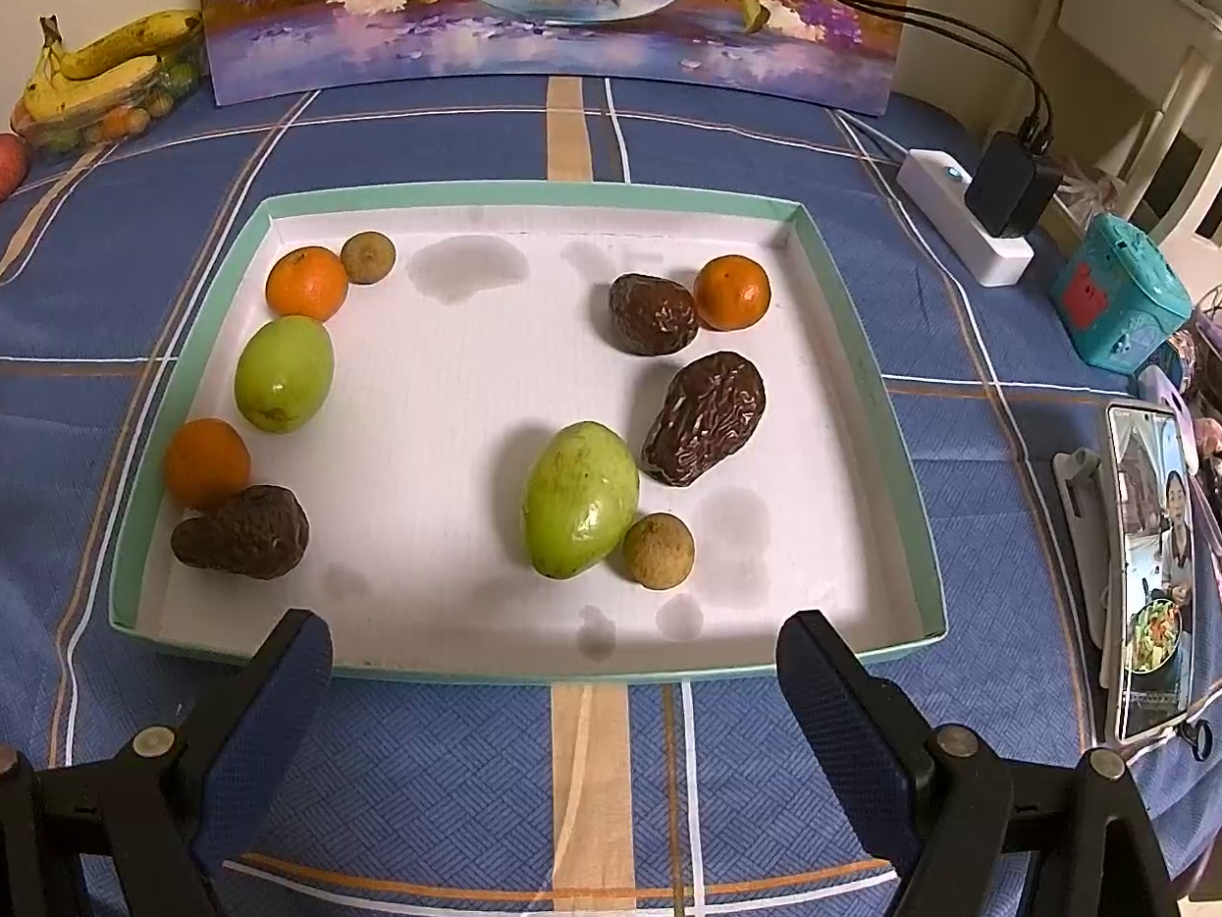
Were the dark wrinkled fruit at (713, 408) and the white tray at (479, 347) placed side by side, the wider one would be the white tray.
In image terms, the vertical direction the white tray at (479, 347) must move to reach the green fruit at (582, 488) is down.
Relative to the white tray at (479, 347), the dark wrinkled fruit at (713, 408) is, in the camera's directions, 9 centimetres right, 3 centimetres down and 5 centimetres back.
